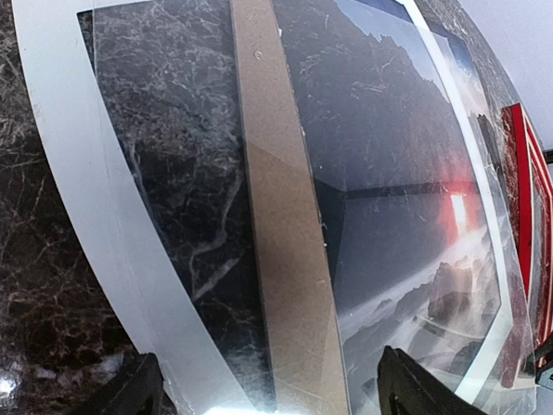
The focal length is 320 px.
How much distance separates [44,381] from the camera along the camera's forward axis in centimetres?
7.3

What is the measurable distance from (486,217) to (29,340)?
0.332 meters

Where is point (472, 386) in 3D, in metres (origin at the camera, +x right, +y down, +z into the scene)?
(0.178, 0.161, 0.218)

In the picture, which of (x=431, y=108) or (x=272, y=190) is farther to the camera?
(x=431, y=108)

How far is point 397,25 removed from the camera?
0.703 feet

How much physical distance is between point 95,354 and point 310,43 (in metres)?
0.170

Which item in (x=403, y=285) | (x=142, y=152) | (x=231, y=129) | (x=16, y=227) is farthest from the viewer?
(x=403, y=285)

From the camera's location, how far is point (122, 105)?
9.9cm

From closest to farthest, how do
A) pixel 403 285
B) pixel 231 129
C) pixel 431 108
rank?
pixel 231 129, pixel 403 285, pixel 431 108

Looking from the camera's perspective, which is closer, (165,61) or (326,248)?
(165,61)

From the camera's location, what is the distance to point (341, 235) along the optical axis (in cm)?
14.5

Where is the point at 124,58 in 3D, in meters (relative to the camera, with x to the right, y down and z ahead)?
(-0.056, -0.056, 0.101)

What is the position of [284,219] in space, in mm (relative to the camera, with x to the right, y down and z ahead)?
(3, 5, 129)

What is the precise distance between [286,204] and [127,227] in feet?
0.207

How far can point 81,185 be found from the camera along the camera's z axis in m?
0.090

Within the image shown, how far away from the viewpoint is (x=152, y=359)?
0.086 metres

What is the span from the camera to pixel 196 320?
106 millimetres

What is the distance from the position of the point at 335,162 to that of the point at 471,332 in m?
0.197

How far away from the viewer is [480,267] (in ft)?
0.770

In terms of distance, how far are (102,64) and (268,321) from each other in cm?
11.6

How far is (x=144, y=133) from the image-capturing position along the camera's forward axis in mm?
103

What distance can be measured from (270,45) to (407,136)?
106 millimetres
